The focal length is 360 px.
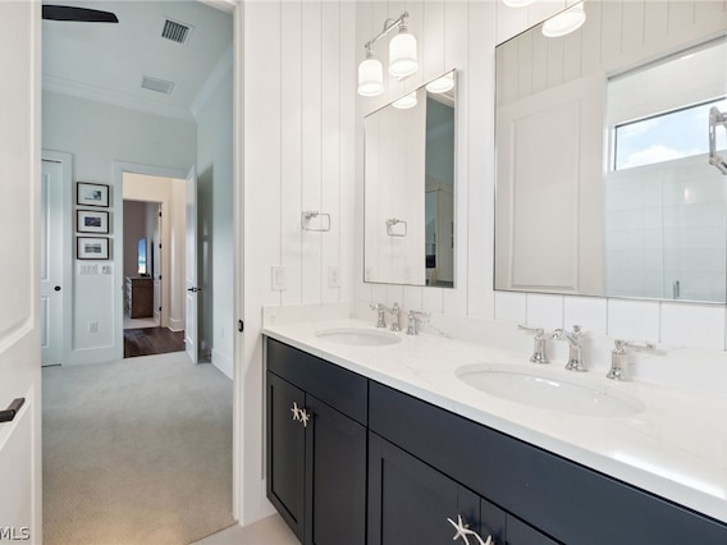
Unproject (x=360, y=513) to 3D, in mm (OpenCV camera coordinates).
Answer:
(-13, 757, 1130)

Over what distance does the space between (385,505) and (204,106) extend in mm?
4534

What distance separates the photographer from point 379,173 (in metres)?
1.93

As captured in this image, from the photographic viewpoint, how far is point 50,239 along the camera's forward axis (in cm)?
372

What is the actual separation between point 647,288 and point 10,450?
167 centimetres

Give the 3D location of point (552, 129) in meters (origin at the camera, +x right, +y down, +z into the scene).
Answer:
(0.63, -0.48, 1.25)

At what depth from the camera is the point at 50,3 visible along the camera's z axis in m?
2.62

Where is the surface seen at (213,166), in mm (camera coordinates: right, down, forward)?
(-1704, -1191, 3986)

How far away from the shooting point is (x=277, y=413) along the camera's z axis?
63.9 inches

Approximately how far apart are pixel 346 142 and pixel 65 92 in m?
3.84

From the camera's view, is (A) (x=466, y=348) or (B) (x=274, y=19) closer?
(A) (x=466, y=348)

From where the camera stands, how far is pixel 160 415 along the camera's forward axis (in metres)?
2.74

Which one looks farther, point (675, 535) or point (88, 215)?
point (88, 215)

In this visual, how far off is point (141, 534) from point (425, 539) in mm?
1380

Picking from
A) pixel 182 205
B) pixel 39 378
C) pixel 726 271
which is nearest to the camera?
pixel 726 271

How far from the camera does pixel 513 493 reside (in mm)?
733

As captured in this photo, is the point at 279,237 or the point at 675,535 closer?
the point at 675,535

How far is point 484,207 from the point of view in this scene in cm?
142

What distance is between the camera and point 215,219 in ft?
12.9

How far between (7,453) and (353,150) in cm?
185

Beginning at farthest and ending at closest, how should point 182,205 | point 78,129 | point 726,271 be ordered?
point 182,205, point 78,129, point 726,271

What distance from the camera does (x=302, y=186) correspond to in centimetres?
186

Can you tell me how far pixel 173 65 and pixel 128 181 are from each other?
10.9 ft
